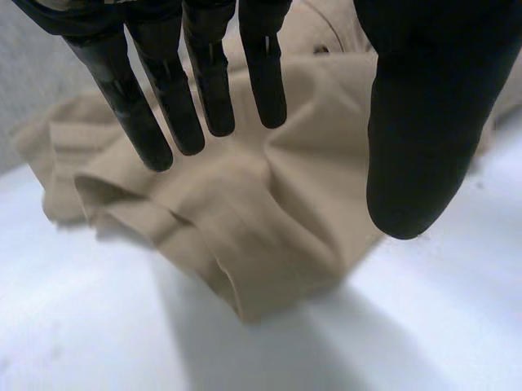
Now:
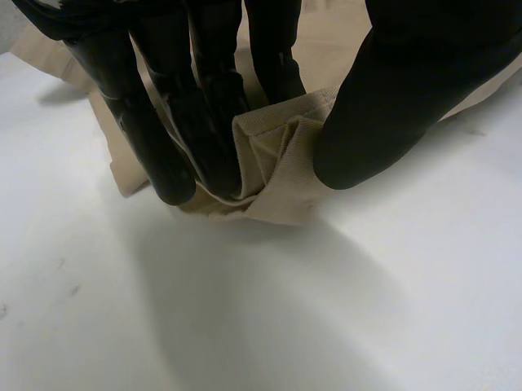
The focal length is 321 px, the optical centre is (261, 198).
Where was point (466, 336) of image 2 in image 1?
out of view
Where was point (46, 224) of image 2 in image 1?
[59, 291]
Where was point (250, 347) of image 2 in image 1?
out of view
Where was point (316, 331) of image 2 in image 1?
out of view
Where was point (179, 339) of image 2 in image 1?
out of view
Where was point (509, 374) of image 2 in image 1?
out of view
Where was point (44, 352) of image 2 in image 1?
out of view
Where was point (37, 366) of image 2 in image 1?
out of view
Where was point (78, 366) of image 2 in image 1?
out of view
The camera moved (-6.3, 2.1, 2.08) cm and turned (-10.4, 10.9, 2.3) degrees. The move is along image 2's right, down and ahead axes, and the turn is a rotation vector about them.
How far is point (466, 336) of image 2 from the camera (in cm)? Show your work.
Same point in image 1: out of view, so can't triangulate
Depth ≈ 11.1 cm
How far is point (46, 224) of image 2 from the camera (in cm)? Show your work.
Same point in image 1: (59, 291)
Lens distortion: small
Without the rotation = (59, 291) rotated by (10.4, -10.9, -2.3) degrees = (-24, 250)
Shift in x = -24 - 46 = -70 px
Pixels from centre = -24 - 261 = -285 px
Depth = (focal length * move right - pixels from centre * move ahead) / shift = (321 * (-6.3) - (-285) * 2.08) / (-70) = (-2022.3 - (-592.8)) / (-70) = -1429.5 / (-70) = 20.4 cm
